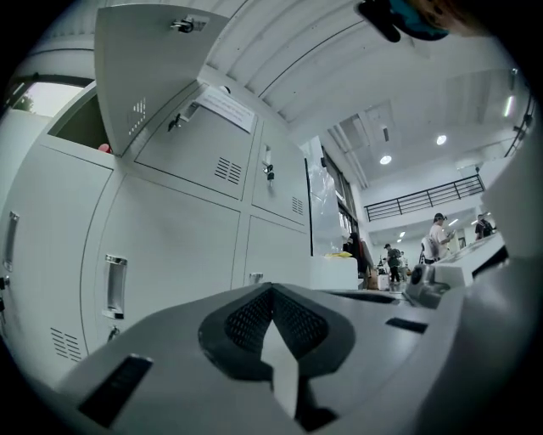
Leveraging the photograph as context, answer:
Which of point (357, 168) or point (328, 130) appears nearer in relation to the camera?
point (328, 130)

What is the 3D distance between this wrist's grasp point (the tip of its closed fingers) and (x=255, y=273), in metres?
0.22

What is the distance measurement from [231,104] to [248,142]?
7.51 inches

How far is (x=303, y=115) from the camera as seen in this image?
1260 mm

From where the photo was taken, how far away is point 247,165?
370 millimetres

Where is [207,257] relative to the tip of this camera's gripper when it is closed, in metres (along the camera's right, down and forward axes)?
(-0.136, 0.026, 0.132)

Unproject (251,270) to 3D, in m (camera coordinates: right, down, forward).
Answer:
(-0.046, 0.128, 0.304)

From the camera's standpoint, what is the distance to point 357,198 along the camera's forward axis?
5.23 meters

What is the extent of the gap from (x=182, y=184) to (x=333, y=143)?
4877mm

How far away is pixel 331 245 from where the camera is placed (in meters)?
0.73

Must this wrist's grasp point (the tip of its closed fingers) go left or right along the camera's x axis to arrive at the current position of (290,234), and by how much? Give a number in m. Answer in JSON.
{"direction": "right", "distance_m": 0.063}

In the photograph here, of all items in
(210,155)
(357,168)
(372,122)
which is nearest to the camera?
(210,155)

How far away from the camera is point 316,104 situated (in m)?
1.12

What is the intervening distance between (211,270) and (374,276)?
4453mm

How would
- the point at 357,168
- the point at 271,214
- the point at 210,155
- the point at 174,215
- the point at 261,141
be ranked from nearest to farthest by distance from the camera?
1. the point at 174,215
2. the point at 210,155
3. the point at 271,214
4. the point at 261,141
5. the point at 357,168

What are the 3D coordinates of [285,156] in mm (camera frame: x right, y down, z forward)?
(68, -275, 530)

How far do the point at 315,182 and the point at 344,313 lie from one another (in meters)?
0.79

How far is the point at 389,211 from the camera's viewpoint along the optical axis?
177.79 inches

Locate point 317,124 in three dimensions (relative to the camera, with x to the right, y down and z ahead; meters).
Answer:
(0.530, -1.051, 1.185)

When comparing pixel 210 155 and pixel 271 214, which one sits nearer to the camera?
pixel 210 155

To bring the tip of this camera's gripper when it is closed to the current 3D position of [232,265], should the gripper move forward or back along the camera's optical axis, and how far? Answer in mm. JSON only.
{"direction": "forward", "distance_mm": 164}

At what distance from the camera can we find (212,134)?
1.006ft

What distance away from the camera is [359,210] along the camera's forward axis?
16.584 feet

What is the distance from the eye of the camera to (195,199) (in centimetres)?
25.0

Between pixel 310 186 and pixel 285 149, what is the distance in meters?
0.25

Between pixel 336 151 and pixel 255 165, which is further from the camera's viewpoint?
pixel 336 151

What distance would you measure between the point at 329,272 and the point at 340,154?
4977 millimetres
